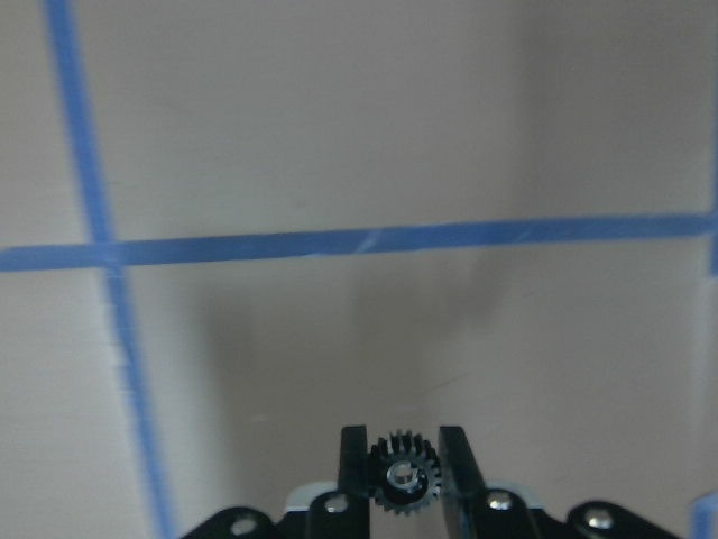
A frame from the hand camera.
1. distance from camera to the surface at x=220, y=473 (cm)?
22.8 centimeters, roughly.
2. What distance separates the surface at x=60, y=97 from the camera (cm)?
Maybe 19.4 centimeters.
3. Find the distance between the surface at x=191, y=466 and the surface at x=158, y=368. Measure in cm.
About 4.7 centimeters, straight-line.
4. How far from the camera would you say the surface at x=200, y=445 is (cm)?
22.5 centimeters from the camera.
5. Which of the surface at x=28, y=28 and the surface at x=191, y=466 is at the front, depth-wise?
The surface at x=28, y=28 is closest.
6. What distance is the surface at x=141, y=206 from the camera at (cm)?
I'd estimate 20.3 centimeters.
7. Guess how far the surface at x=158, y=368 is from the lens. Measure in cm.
Roughly 21.7 centimeters.
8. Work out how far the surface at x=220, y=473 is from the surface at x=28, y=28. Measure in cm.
Just about 19.1 centimeters.
